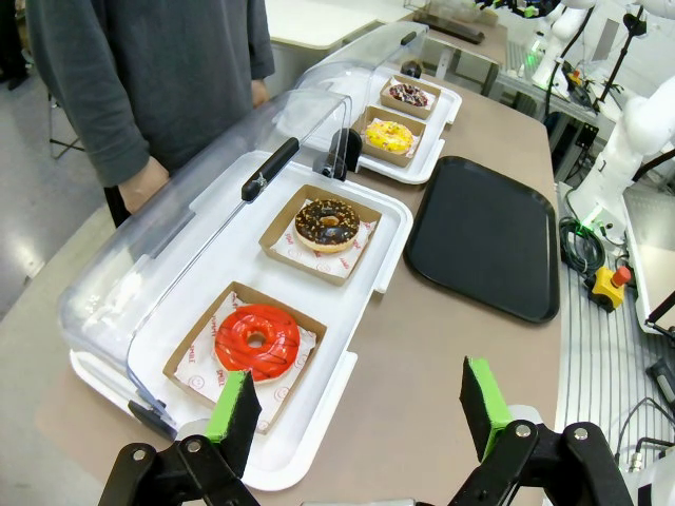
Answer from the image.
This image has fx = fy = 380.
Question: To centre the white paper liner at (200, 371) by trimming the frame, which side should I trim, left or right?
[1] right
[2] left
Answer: [1] right

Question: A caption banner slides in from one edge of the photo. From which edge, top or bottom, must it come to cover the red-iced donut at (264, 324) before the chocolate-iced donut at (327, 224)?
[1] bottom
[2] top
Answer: [1] bottom

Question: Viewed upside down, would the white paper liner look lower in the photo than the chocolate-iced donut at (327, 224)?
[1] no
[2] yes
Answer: [1] no

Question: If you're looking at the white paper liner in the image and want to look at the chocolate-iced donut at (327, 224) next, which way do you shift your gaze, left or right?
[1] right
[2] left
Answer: [1] right

